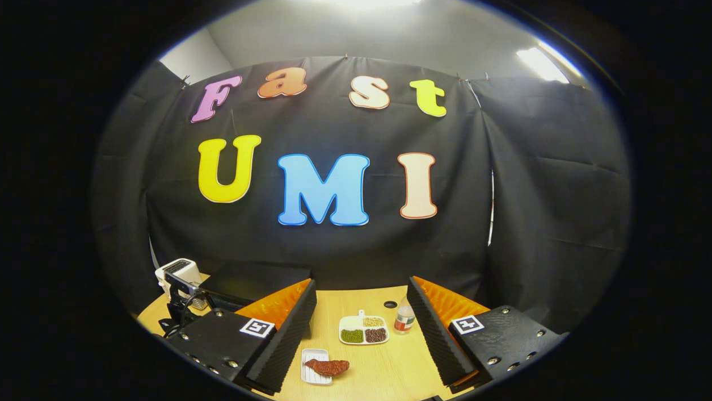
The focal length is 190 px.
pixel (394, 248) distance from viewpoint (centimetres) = 70
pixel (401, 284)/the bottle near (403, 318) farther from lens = pixel (401, 284)
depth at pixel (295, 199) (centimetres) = 64
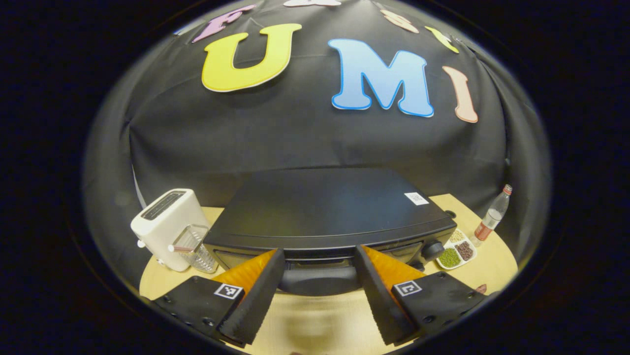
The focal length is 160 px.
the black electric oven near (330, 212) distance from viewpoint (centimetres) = 20
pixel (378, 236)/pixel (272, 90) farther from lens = pixel (272, 90)
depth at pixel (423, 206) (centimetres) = 19
